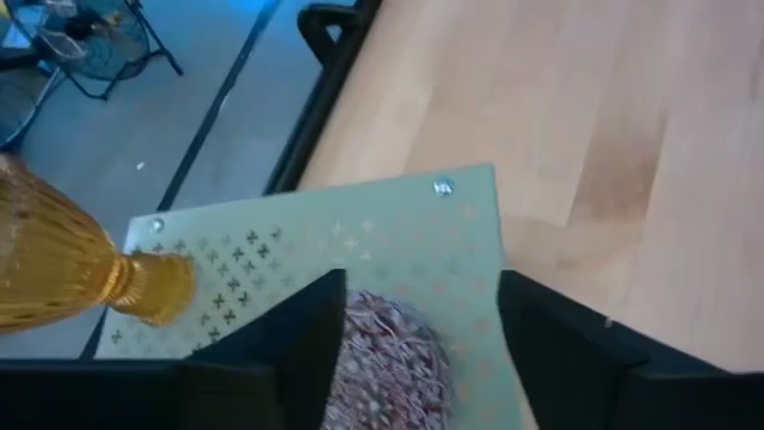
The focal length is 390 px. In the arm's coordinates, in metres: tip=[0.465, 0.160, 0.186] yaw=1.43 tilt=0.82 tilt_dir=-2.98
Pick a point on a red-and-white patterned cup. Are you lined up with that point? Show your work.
Red-and-white patterned cup: pixel (388, 351)
Where the gripper would land if lowered vertically: (451, 317)
Gap right in the image ≈ -0.026 m
Gap up in the image ≈ -0.012 m
Image right, in the arm's axes = (cos(yaw), sin(yaw)) = (cos(1.43), sin(1.43)) = (0.140, 0.990)
Image up, in the arm's axes = (-sin(yaw), cos(yaw)) = (-0.990, 0.140)
Move = gap right × image right + gap up × image up = -0.026 × (0.140, 0.990) + (-0.012) × (-0.990, 0.140) = (0.008, -0.027) m
New position = tip + move = (0.465, 0.160) + (0.008, -0.027) = (0.473, 0.133) m
Distance to move = √(0.008² + (-0.027)²) = 0.028 m
Lined up (within 0.02 m)? 0.028 ≥ 0.02, so no
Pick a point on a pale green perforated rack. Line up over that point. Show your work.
Pale green perforated rack: pixel (357, 244)
Where the gripper would land if lowered vertically: (451, 317)
Gap right in the image ≈ -0.040 m
Gap up in the image ≈ 0.036 m
Image right, in the arm's axes = (cos(yaw), sin(yaw)) = (cos(1.43), sin(1.43)) = (0.140, 0.990)
Image up, in the arm's axes = (-sin(yaw), cos(yaw)) = (-0.990, 0.140)
Move = gap right × image right + gap up × image up = -0.040 × (0.140, 0.990) + 0.036 × (-0.990, 0.140) = (-0.041, -0.035) m
New position = tip + move = (0.465, 0.160) + (-0.041, -0.035) = (0.424, 0.125) m
Distance to move = √((-0.041)² + (-0.035)²) = 0.054 m
Lined up before the move (within 0.02 m)? 0.054 ≥ 0.02, so no
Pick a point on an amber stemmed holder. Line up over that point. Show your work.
Amber stemmed holder: pixel (60, 263)
Where the gripper would land if lowered vertically: (451, 317)
Gap right in the image ≈ -0.133 m
Gap up in the image ≈ 0.017 m
Image right, in the arm's axes = (cos(yaw), sin(yaw)) = (cos(1.43), sin(1.43)) = (0.140, 0.990)
Image up, in the arm's axes = (-sin(yaw), cos(yaw)) = (-0.990, 0.140)
Move = gap right × image right + gap up × image up = -0.133 × (0.140, 0.990) + 0.017 × (-0.990, 0.140) = (-0.035, -0.129) m
New position = tip + move = (0.465, 0.160) + (-0.035, -0.129) = (0.430, 0.031) m
Distance to move = √((-0.035)² + (-0.129)²) = 0.134 m
Lined up before the move (within 0.02 m)? 0.134 ≥ 0.02, so no
